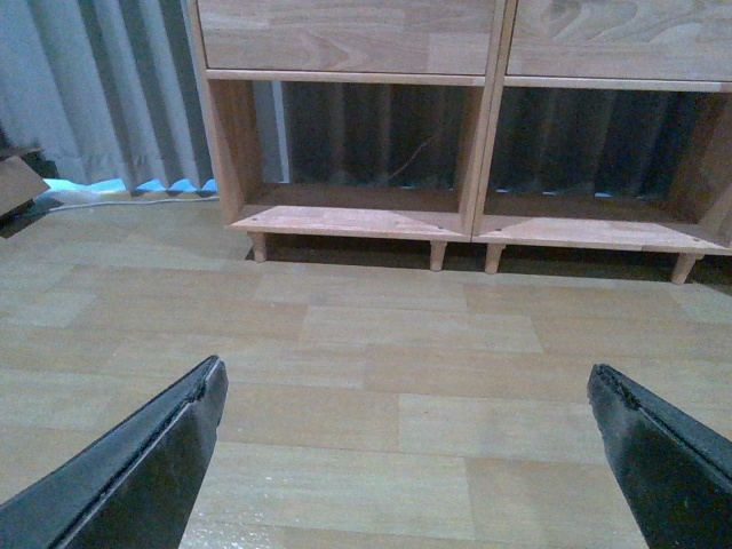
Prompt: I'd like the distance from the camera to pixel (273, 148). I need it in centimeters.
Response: 136.3 cm.

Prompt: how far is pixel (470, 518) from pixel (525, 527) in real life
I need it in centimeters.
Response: 7.2 cm.

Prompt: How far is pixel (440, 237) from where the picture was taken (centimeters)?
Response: 111.4 cm.

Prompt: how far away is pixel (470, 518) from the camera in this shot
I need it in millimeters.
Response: 613 mm.

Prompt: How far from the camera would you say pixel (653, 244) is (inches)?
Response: 42.4 in.

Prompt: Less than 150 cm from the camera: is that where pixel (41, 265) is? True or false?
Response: True.

